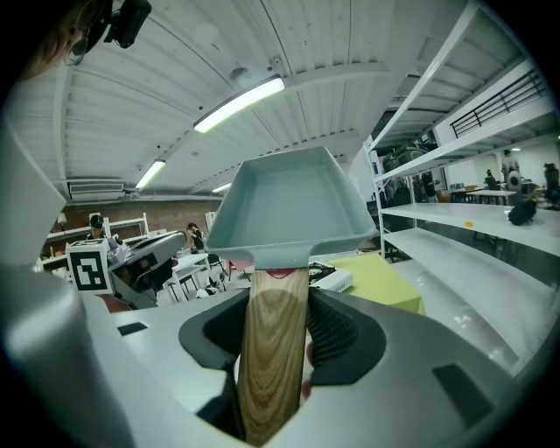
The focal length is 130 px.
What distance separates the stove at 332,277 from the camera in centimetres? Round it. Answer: About 65 centimetres
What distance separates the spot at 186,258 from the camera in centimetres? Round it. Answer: About 223 centimetres
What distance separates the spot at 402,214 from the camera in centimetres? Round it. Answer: About 106 centimetres
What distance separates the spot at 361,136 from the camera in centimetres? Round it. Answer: About 263 centimetres
